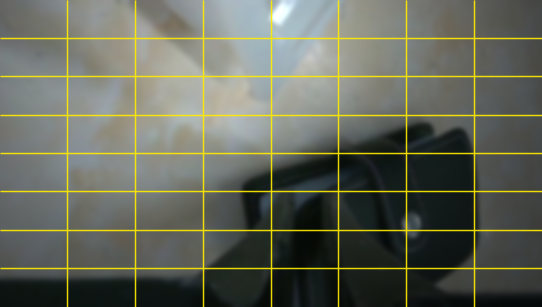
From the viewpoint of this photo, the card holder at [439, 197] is 183 mm away.
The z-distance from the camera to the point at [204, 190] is 173 mm.
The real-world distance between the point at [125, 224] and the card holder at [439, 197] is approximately 124 mm.
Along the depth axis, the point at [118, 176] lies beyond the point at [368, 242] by 62 mm.
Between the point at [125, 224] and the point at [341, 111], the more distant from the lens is the point at [341, 111].
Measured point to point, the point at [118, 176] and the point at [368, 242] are 97 mm apart.
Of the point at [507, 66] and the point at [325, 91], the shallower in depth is the point at [325, 91].
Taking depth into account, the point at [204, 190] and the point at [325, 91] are 64 mm apart.
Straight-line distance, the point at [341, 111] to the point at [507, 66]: 109 mm.
